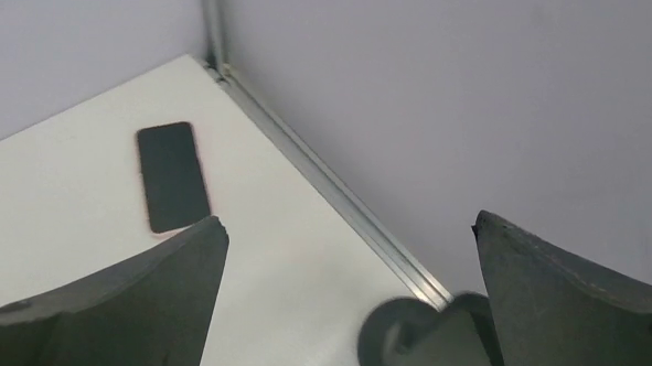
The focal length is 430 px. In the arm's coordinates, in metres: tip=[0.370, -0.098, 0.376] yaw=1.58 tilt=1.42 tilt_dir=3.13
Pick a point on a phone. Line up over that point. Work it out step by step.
Phone: at (172, 178)
Going straight down, the gripper lands at: (292, 360)
Gap right in the picture: about -0.160 m
Gap up in the picture: about 0.199 m
Picture right, in the arm's axes = (cos(yaw), sin(yaw)) = (cos(1.58), sin(1.58)) = (-0.009, 1.000)
Picture up, in the arm's axes = (-sin(yaw), cos(yaw)) = (-1.000, -0.009)
Move = gap right * picture right + gap up * picture up = -0.160 * (-0.009, 1.000) + 0.199 * (-1.000, -0.009) = (-0.198, -0.162) m
Goal = tip + move = (0.370, -0.098) + (-0.198, -0.162) = (0.172, -0.260) m
Length of the move = sqrt((-0.198)^2 + (-0.162)^2) = 0.256 m
Already lined up (within 0.02 m)? 0.256 >= 0.02, so no
